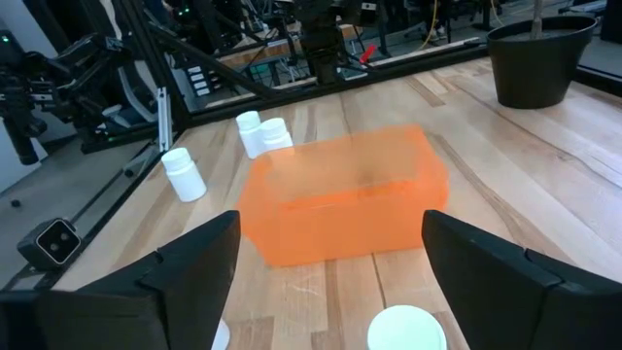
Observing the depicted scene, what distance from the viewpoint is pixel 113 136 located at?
79.3 cm

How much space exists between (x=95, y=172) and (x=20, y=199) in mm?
681

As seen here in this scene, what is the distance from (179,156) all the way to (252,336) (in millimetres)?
269

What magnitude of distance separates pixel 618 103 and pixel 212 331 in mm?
544

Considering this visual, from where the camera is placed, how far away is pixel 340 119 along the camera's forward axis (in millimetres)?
582

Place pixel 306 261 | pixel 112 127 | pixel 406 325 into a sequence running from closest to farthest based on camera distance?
1. pixel 406 325
2. pixel 306 261
3. pixel 112 127

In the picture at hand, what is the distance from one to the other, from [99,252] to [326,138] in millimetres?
360

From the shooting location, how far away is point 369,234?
0.892ft

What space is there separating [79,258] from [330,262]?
0.33 m

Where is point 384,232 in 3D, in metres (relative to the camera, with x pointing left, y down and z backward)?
(-0.064, 0.049, -0.270)

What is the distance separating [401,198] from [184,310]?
20.2 centimetres

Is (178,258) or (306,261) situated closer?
(178,258)

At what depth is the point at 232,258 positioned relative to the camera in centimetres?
9.8

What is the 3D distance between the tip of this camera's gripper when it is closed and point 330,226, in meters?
0.16

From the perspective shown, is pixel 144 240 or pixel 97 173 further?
pixel 97 173

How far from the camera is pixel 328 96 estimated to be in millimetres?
705

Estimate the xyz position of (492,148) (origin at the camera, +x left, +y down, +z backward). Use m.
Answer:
(-0.225, -0.033, -0.387)

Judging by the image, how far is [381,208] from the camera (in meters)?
0.25

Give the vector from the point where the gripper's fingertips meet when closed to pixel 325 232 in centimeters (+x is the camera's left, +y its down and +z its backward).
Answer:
(-0.3, 3.1, -16.3)

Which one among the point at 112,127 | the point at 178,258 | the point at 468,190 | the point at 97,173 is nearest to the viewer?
the point at 178,258

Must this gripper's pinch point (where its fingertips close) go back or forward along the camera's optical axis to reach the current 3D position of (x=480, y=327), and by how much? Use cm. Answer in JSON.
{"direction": "back", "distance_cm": 3.2}

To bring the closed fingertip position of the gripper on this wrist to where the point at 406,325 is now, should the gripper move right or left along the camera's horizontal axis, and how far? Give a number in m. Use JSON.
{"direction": "right", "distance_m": 0.036}

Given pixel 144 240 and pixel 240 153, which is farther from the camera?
pixel 240 153

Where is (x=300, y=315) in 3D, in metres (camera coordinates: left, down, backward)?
(0.007, 0.113, -0.255)

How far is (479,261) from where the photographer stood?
0.248 feet

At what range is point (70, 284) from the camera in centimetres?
35.7

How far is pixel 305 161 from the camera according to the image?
369mm
